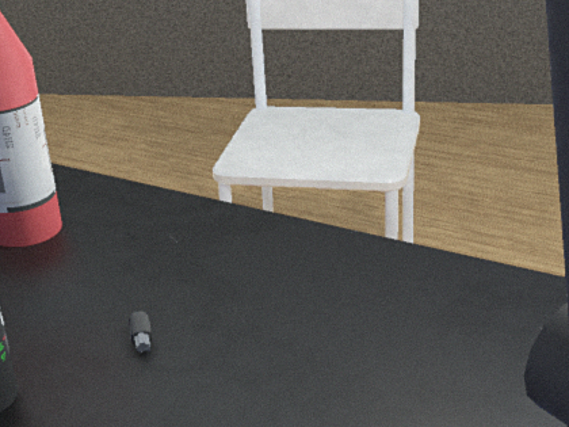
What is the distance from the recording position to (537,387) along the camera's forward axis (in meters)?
0.565

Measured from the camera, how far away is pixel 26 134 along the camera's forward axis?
36.85 inches

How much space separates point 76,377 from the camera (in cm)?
77.6

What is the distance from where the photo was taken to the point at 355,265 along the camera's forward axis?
0.913 m

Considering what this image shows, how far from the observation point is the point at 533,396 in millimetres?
575
